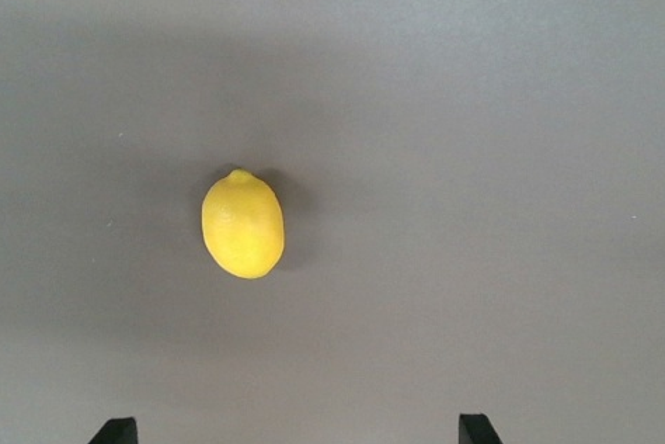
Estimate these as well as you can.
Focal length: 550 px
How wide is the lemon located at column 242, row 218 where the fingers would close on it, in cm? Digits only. 6.3
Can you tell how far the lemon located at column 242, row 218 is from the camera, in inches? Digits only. 16.4
